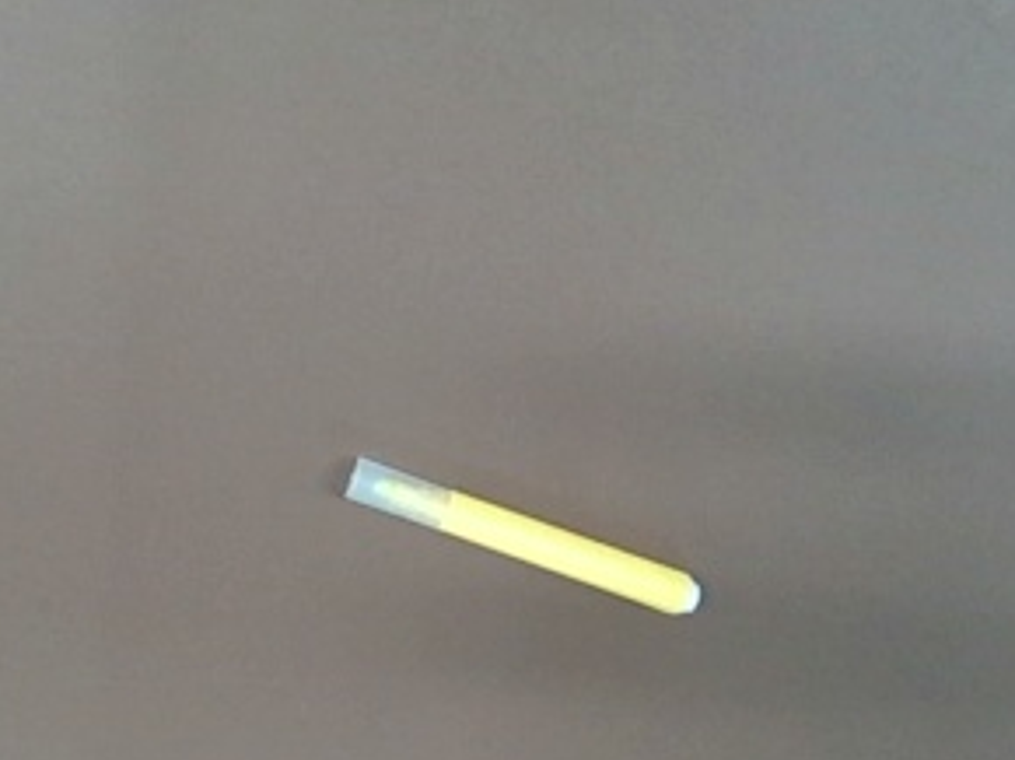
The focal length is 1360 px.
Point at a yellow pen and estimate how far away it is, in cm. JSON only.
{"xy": [530, 537], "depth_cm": 48.0}
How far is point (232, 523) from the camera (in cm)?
49.1
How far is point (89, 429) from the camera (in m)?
0.483
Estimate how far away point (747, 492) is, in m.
0.484
